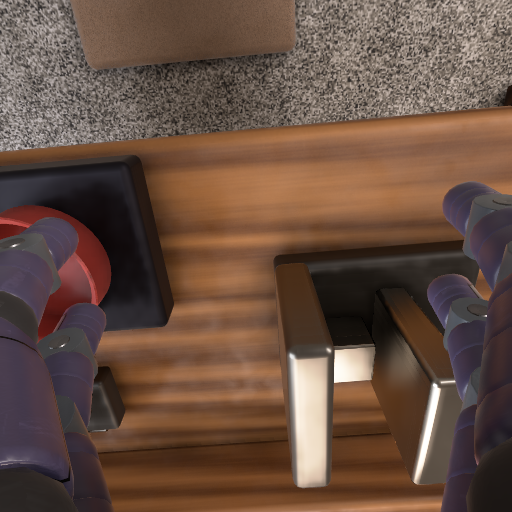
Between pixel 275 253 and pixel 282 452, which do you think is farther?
pixel 282 452

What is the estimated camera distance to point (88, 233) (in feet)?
1.00

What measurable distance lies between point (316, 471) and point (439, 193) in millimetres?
293

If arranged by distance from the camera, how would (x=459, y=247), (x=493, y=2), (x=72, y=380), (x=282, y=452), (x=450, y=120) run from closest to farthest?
1. (x=72, y=380)
2. (x=450, y=120)
3. (x=459, y=247)
4. (x=282, y=452)
5. (x=493, y=2)

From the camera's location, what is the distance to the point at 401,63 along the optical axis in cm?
99.4

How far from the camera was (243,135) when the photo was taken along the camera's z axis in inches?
12.83

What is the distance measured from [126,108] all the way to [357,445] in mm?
1070

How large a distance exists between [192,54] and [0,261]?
101.4 centimetres

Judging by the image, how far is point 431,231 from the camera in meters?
0.37

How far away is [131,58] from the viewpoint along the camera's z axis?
3.072 ft

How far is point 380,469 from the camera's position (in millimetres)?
464

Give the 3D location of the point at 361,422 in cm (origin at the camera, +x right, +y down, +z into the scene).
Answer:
(16.0, 25.2, 50.6)

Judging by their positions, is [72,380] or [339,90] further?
[339,90]

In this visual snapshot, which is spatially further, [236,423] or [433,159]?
[236,423]

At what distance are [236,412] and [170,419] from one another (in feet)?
0.33

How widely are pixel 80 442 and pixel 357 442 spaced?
506 millimetres

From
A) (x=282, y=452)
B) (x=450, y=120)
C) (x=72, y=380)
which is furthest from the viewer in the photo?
(x=282, y=452)

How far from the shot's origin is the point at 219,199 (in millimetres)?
348

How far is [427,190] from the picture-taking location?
0.35m

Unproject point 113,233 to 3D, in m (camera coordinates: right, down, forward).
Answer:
(-0.133, -0.021, 0.312)

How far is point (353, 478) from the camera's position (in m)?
0.46

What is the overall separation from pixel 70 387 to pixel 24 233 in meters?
0.06

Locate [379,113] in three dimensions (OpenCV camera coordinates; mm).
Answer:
(390, -450, 1054)
